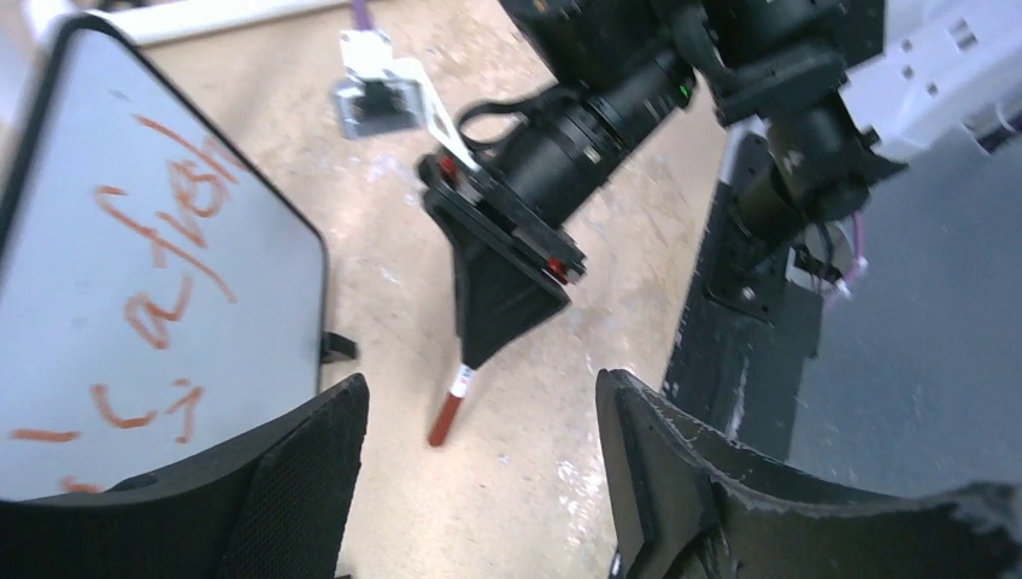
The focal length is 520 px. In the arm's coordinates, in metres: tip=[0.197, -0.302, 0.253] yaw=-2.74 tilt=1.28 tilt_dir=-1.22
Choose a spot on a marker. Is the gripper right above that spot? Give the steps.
Marker: pixel (463, 379)
Spot straight below the gripper: (448, 468)
Offset right in the picture ≈ 0.006 m
Offset up in the picture ≈ 0.054 m
Picture right, in the arm's axes = (cos(yaw), sin(yaw)) = (cos(-2.74), sin(-2.74)) = (-0.920, -0.391)
Picture up, in the arm's axes = (-sin(yaw), cos(yaw)) = (0.391, -0.920)
Move = offset right * picture right + offset up * picture up = 0.006 * (-0.920, -0.391) + 0.054 * (0.391, -0.920) = (0.016, -0.052) m
Target = tip + move = (0.197, -0.302) + (0.016, -0.052) = (0.213, -0.354) m
Length of the move = sqrt(0.016^2 + (-0.052)^2) = 0.054 m
Lined up (within 0.02 m)? 0.054 >= 0.02, so no
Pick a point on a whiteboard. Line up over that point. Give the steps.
Whiteboard: pixel (164, 258)
Spot straight below the gripper: (448, 468)
Offset right in the picture ≈ -0.132 m
Offset up in the picture ≈ 0.065 m
Picture right, in the arm's axes = (cos(yaw), sin(yaw)) = (cos(-2.74), sin(-2.74)) = (-0.920, -0.391)
Picture up, in the arm's axes = (-sin(yaw), cos(yaw)) = (0.391, -0.920)
Move = offset right * picture right + offset up * picture up = -0.132 * (-0.920, -0.391) + 0.065 * (0.391, -0.920) = (0.147, -0.008) m
Target = tip + move = (0.197, -0.302) + (0.147, -0.008) = (0.344, -0.310) m
Length of the move = sqrt(0.147^2 + (-0.008)^2) = 0.147 m
Lined up before moving (within 0.02 m)? 0.147 >= 0.02, so no
